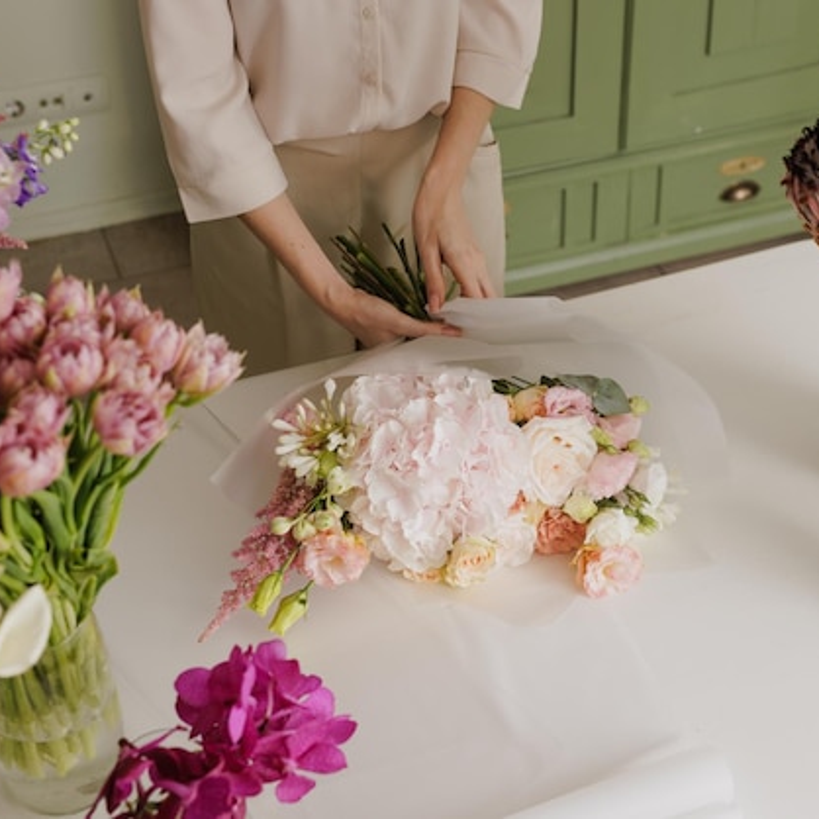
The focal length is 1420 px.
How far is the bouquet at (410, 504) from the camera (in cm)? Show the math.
Edge pixels: (233, 554), (672, 504)
True size ~ 36.9 cm
Apparent size = sqrt((672 - 233)**2 + (554 - 504)**2) = 442 px
Distance from the camera = focal length * true size / apparent size = 1420 * 36.9 / 442 = 118.5 cm
